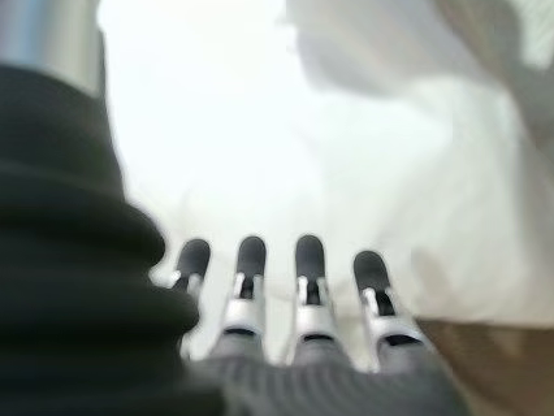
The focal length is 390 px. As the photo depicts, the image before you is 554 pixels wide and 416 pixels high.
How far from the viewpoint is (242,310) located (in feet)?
0.384

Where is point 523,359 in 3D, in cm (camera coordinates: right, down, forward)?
(24.7, 15.3, 40.6)

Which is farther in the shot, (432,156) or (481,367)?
(481,367)

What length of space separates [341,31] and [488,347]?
34.7cm

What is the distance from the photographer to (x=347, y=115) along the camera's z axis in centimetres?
28.4

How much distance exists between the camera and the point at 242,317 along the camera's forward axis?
0.114 meters

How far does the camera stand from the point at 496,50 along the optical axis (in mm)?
307

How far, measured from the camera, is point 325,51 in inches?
10.98

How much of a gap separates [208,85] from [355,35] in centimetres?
21.3

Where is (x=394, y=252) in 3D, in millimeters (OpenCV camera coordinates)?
(92, 36, 312)

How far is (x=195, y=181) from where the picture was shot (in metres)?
0.461

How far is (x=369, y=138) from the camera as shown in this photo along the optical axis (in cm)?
27.7

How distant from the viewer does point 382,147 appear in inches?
10.73

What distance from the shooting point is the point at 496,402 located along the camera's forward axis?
42.0 cm

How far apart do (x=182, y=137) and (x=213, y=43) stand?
0.376 ft

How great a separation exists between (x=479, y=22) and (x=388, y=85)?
0.108 metres

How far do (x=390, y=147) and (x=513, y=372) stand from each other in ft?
0.988

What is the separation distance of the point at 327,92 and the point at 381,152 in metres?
0.061

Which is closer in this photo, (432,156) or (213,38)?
(432,156)

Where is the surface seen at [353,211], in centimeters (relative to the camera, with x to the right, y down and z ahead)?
(6.2, 0.3, 32.4)
